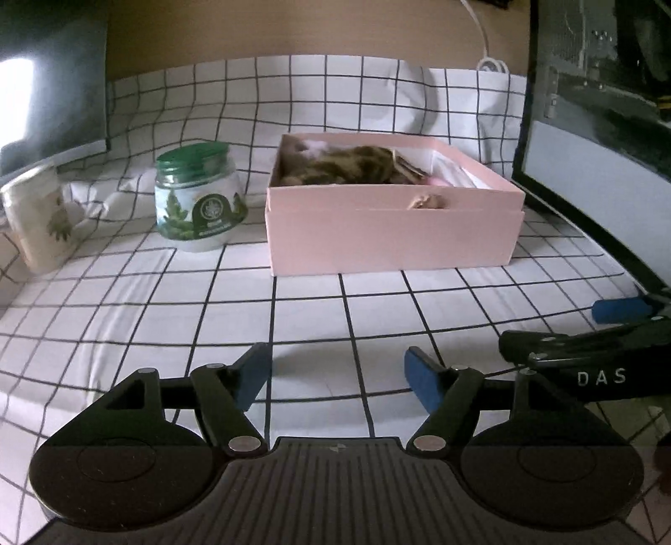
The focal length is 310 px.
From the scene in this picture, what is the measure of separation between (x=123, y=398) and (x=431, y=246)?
0.793ft

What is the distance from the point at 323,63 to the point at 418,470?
470 mm

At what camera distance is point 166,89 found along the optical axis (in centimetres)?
34.5

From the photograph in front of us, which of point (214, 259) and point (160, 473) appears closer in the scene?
point (160, 473)

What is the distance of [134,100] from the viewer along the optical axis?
1.118 feet

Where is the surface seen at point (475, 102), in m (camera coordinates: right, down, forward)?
(0.233, -0.298, 0.434)

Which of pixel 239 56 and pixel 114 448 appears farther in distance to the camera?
pixel 239 56

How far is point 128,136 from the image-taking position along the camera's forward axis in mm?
351

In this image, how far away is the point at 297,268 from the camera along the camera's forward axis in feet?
0.868

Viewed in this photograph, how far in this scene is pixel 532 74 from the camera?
1.155ft

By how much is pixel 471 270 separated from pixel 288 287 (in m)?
0.168

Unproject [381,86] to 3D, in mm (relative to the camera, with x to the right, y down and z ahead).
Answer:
(65, -291, 408)

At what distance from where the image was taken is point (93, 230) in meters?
0.327

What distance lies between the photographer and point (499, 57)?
14.85 inches

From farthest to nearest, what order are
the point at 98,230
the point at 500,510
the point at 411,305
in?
the point at 98,230 > the point at 411,305 > the point at 500,510

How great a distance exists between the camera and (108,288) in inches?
9.90

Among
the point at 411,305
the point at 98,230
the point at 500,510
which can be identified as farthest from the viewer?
the point at 98,230

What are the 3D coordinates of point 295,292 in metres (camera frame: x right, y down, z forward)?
(-0.035, 0.011, 0.255)

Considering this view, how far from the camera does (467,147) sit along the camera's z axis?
47.9 centimetres

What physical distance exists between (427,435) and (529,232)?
1.227ft

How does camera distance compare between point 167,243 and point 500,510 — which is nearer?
point 500,510

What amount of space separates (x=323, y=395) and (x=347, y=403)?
0.015 metres

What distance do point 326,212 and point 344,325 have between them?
85mm
